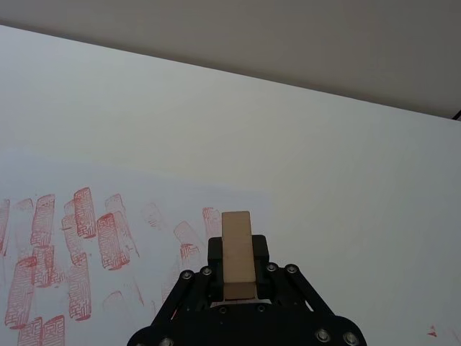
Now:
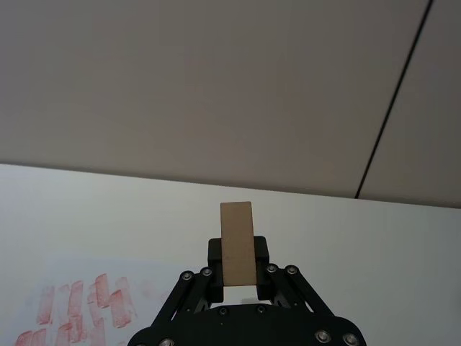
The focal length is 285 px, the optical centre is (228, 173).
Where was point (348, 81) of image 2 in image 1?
out of view
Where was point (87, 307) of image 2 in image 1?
[61, 235]
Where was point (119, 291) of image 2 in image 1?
[111, 216]
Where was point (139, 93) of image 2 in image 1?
out of view
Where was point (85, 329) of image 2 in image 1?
[58, 268]
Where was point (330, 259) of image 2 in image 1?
[417, 195]
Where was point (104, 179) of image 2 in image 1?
[88, 53]
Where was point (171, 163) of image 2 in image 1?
[188, 36]
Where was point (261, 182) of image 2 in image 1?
[317, 80]
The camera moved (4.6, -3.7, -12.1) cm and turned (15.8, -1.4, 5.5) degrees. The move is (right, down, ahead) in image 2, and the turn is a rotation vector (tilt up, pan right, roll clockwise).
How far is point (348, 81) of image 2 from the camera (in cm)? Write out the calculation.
Same point in image 1: out of view, so can't triangulate
Estimated depth: about 31.6 cm
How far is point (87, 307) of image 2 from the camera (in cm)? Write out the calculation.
Same point in image 1: (61, 235)
Lens distortion: small
With the camera's turn undone = (61, 235) rotated by (-15.8, 1.4, -5.5) degrees = (63, 341)
Shift in y = 341 - 307 = 34 px
Pixels from centre = 341 - 173 = 168 px
Depth = (focal length * move down - pixels from centre * move ahead) / shift = (285 * (-3.7) - 168 * (-12.1)) / 34 = (-1054.5 - (-2032.8)) / 34 = 978.3 / 34 = 28.8 cm
